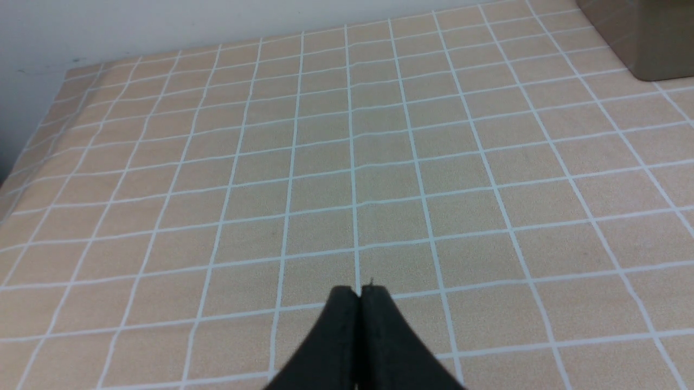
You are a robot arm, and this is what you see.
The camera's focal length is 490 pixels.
The range from the camera to the spot at pixel (211, 225) is 34.4 centimetres.
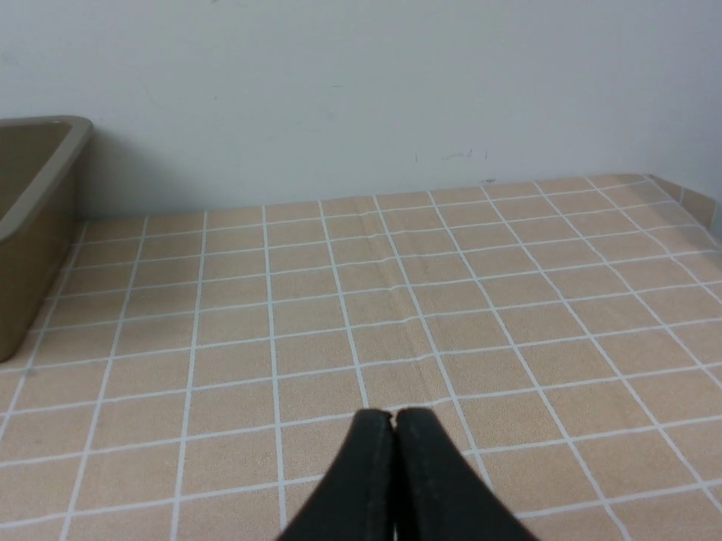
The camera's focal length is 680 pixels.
The range from the camera to the spot at pixel (584, 155) is 61.3 centimetres.
